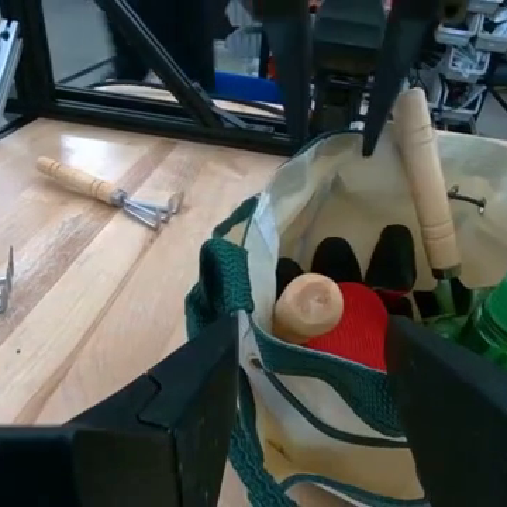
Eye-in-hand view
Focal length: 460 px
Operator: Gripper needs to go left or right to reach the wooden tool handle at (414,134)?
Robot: Right
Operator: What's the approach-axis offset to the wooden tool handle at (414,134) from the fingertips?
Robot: 12.3 cm
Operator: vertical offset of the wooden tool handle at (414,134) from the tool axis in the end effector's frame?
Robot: 3.4 cm up
